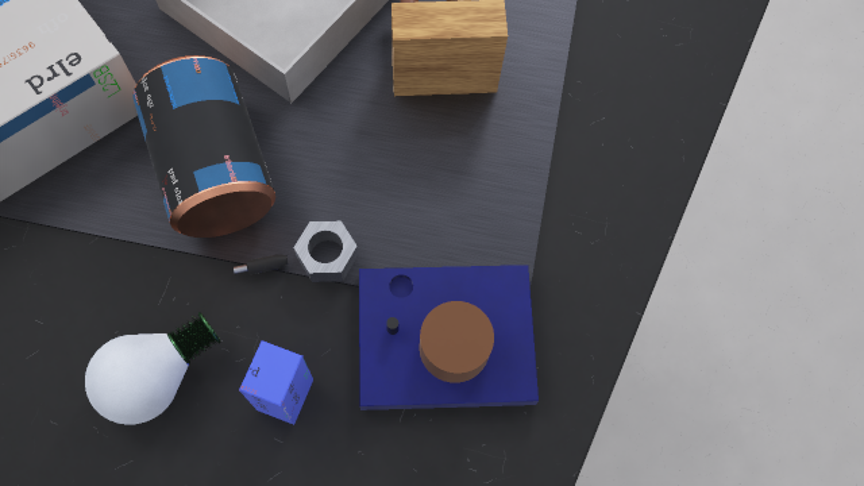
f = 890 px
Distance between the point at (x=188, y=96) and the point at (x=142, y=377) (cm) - 19.0 centimetres
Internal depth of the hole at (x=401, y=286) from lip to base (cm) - 0.6 centimetres
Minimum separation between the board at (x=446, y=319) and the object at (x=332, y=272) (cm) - 0.8 centimetres
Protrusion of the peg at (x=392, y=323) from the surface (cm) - 1.6 centimetres
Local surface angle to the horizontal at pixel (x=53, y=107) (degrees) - 90°
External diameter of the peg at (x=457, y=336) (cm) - 4.8 centimetres
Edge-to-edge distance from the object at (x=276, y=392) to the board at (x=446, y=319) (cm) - 3.3 centimetres
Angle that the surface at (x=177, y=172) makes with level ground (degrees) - 32°
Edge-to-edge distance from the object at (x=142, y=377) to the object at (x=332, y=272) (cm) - 7.5 centimetres
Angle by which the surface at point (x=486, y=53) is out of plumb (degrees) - 0°
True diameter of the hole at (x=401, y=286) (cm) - 1.7 centimetres
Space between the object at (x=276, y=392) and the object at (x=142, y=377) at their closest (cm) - 3.6 centimetres
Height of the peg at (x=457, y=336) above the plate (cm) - 3.1 centimetres
